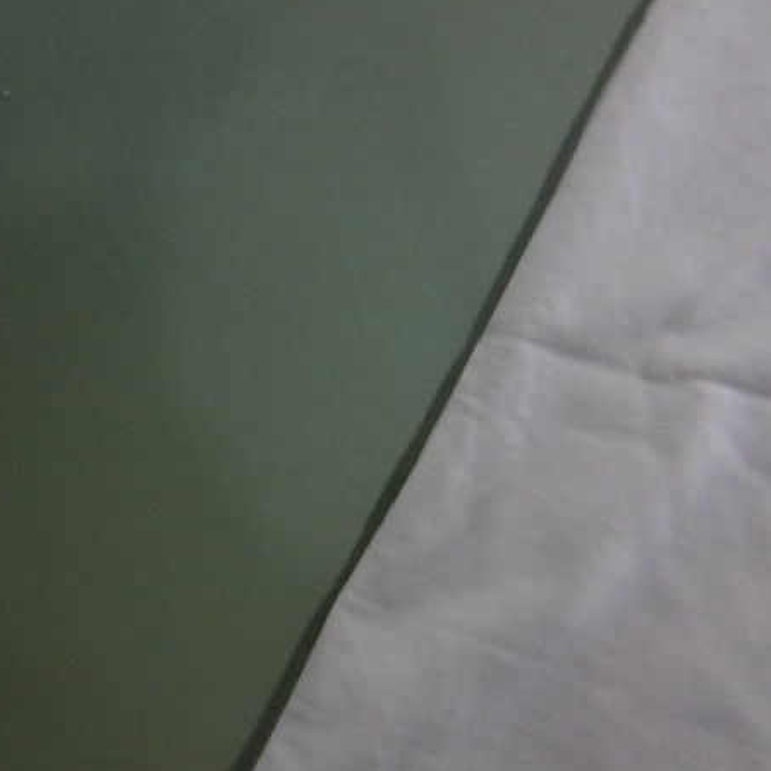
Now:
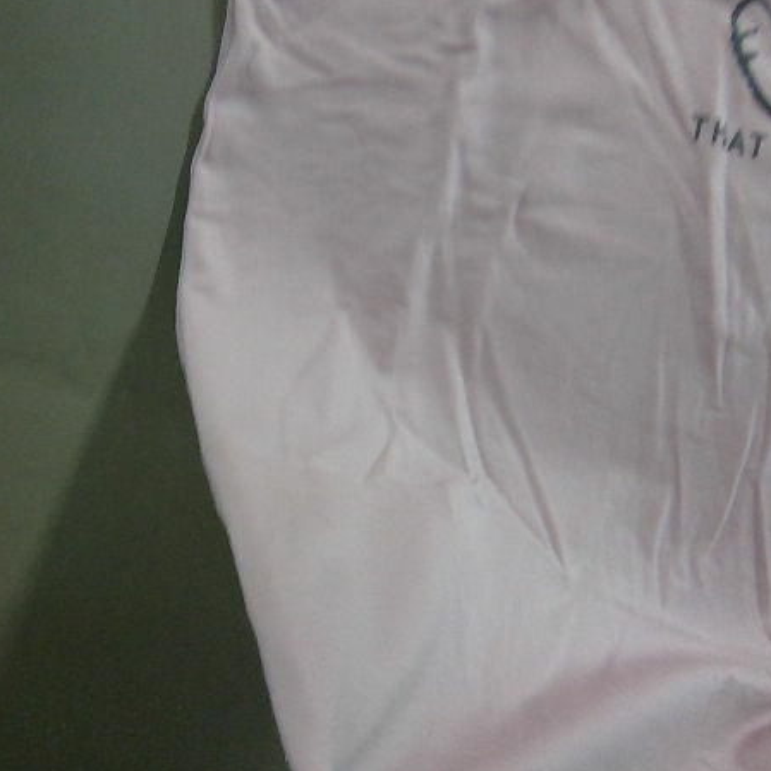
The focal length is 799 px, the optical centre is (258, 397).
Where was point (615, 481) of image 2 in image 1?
out of view
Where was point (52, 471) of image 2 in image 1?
out of view
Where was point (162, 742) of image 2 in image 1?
out of view
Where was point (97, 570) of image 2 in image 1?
out of view
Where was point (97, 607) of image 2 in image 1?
out of view
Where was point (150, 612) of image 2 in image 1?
out of view
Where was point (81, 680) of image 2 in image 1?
out of view
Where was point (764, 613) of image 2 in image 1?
out of view
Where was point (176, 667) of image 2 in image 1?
out of view
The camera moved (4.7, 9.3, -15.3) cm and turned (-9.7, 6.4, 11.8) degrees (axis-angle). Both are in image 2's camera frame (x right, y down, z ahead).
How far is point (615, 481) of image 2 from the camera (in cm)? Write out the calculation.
Same point in image 1: out of view, so can't triangulate
Depth ≈ 33.9 cm
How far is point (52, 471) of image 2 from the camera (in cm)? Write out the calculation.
Same point in image 1: out of view, so can't triangulate
Depth ≈ 31.7 cm
